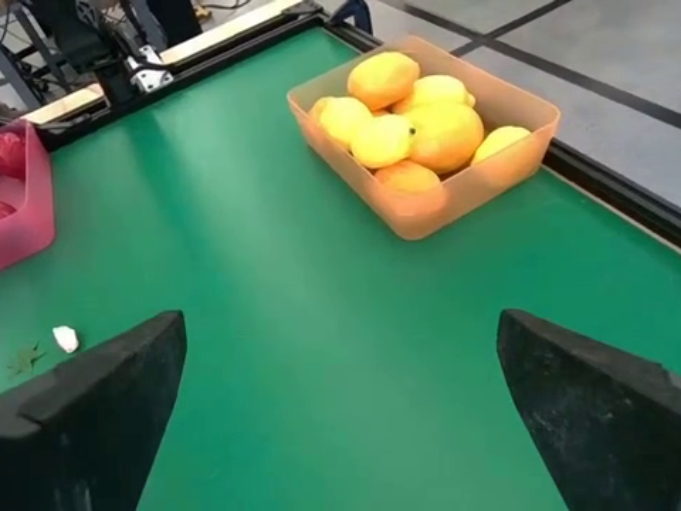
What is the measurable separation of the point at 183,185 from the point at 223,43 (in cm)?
38.8

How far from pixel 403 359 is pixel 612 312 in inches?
6.58

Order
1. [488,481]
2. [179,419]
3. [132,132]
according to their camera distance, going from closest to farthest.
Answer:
[488,481], [179,419], [132,132]

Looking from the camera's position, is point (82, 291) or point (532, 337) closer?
point (532, 337)

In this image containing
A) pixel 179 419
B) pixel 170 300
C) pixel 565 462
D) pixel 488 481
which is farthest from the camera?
pixel 170 300

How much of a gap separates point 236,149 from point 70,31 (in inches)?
11.45

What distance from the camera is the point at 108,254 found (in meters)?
0.54

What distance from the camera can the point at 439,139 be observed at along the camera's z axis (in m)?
0.46

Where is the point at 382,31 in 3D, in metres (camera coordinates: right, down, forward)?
(0.234, -1.283, 2.677)

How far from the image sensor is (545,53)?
2.21 meters

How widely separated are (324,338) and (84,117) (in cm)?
62.2

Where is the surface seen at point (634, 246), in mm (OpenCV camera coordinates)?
(251, -8, 418)

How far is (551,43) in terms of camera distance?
2257 millimetres

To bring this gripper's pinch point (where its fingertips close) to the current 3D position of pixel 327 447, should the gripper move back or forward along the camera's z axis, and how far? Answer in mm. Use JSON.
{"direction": "forward", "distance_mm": 239}

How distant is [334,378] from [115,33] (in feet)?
2.10

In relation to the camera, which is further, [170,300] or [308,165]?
[308,165]

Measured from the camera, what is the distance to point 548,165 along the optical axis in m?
0.49

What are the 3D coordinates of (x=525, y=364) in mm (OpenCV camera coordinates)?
(38, 22, 98)

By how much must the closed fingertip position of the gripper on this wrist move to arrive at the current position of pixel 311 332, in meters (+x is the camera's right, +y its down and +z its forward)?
(-0.028, 0.051, 0.306)

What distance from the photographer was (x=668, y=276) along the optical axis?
395 mm

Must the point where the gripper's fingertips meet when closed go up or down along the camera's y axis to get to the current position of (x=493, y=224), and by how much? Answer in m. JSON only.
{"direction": "up", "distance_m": 0.048}

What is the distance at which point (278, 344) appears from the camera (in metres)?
0.41

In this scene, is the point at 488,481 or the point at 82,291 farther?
the point at 82,291

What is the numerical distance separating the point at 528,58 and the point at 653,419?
97.53 inches

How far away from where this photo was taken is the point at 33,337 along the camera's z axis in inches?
18.53

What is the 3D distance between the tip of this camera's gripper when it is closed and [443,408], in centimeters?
27.4

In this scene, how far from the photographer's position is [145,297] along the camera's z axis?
1.570 feet
